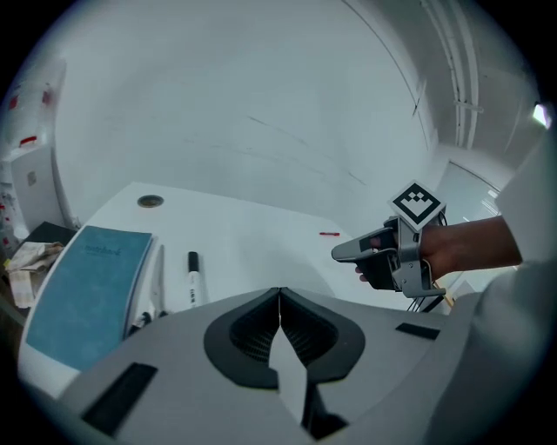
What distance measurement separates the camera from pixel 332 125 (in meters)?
0.610

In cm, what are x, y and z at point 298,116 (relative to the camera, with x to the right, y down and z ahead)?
(10.6, -53.0, 53.9)

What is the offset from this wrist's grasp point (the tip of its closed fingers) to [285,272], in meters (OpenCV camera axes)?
(0.007, 0.045, 0.146)

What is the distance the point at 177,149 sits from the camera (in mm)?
438

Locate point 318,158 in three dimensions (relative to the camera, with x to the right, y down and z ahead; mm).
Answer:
(237, -382, 703)

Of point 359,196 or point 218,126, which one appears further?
point 359,196

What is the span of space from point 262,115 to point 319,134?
1.075 feet

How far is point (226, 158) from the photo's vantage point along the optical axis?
1.788 feet

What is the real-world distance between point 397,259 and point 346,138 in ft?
2.753

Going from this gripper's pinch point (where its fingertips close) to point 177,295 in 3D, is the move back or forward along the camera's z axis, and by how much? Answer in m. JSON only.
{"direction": "forward", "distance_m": 0.027}

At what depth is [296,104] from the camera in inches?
19.67

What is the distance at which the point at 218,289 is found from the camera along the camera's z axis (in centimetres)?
17.1

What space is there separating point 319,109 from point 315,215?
67.3cm

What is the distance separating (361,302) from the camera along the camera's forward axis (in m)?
0.254

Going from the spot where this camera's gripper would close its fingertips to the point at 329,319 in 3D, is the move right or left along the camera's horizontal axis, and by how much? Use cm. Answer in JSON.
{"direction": "right", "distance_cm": 1.8}

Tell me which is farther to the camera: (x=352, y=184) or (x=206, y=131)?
(x=352, y=184)

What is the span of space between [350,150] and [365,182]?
352 millimetres

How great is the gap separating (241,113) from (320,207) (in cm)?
74.6

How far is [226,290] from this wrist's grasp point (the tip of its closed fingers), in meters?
0.116

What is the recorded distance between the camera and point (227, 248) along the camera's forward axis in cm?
25.0

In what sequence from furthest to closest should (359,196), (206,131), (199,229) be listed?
1. (359,196)
2. (206,131)
3. (199,229)

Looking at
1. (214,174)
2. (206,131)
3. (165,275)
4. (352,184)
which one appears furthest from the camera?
(352,184)

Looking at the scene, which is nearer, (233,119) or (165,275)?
(165,275)

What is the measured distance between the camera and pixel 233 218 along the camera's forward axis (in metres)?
0.347

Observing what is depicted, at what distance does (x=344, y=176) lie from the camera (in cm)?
84.4

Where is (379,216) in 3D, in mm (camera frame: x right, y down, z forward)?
(1239, -85, 1372)

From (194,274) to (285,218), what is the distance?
1.183 ft
